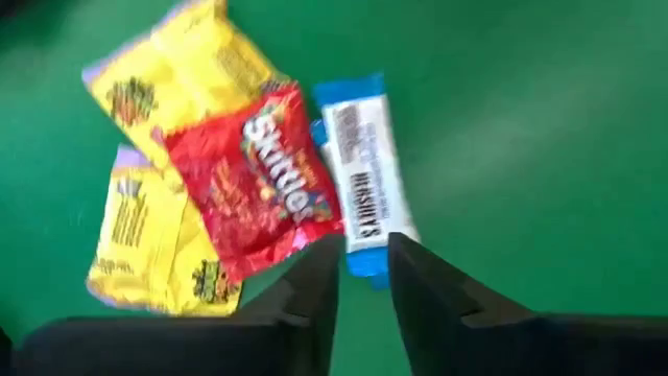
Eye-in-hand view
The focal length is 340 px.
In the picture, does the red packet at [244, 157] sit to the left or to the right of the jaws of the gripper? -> left
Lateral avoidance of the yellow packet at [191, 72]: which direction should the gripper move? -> right
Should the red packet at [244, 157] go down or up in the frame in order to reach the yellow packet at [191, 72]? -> up
